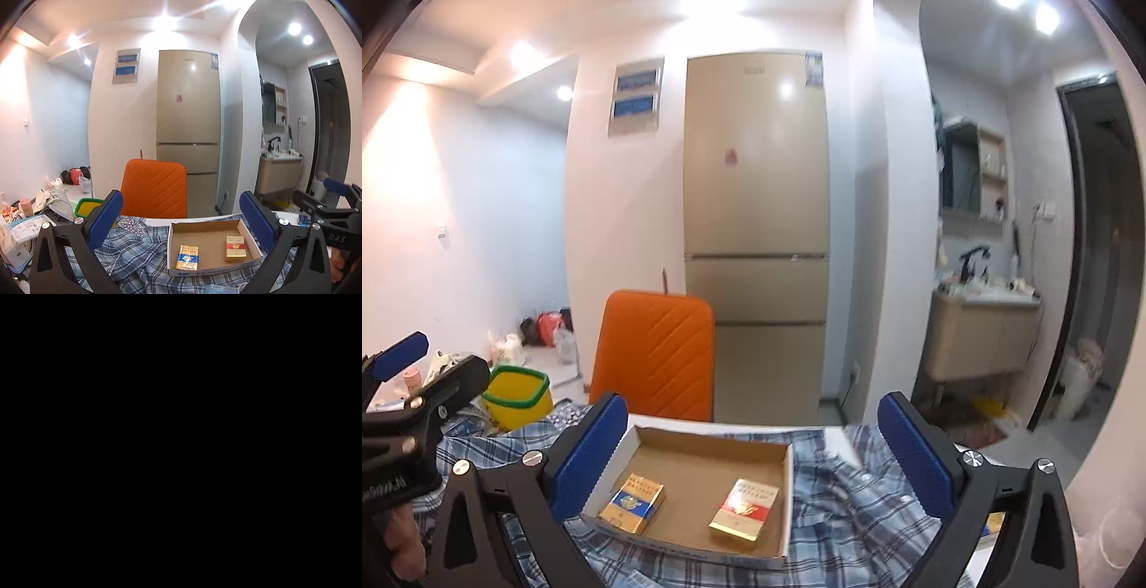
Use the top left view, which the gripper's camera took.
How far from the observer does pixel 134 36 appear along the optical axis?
4.310 feet

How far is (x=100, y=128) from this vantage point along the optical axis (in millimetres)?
1469

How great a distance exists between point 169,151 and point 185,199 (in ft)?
1.657

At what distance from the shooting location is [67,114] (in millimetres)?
2182

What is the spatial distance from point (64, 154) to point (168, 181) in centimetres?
286.5

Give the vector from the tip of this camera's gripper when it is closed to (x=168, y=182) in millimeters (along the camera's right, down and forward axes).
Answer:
(-56, 117, 541)

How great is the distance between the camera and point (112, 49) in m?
1.315

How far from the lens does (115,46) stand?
131.2cm

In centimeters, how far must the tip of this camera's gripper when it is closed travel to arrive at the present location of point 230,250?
31.8

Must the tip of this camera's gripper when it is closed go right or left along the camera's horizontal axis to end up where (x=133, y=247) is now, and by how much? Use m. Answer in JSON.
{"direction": "left", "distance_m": 0.125}

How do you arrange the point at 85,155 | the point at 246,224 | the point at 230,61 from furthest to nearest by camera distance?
the point at 85,155 → the point at 230,61 → the point at 246,224

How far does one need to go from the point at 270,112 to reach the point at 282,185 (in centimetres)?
98.7

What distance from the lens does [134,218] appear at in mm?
471

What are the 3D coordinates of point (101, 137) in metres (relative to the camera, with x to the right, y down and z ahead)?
(-0.957, -0.165, 1.485)

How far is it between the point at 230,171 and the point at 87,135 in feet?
10.907

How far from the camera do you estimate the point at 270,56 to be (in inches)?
56.03

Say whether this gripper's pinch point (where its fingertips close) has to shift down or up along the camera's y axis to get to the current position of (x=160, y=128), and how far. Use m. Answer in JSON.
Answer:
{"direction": "up", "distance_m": 0.207}

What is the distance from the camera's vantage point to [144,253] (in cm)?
29.4

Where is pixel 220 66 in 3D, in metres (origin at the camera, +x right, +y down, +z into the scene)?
(0.518, -1.093, 1.492)

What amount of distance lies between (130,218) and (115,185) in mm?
1359

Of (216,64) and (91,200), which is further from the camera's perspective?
(216,64)

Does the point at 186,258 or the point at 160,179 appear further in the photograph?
the point at 160,179

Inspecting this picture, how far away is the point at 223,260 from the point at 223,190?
4.545 feet

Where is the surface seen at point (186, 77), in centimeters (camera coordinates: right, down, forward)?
(5.3, -58.9, 100.3)

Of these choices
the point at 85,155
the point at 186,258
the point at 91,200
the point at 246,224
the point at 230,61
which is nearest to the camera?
the point at 186,258

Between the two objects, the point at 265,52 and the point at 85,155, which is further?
the point at 85,155

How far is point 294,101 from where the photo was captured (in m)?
1.519
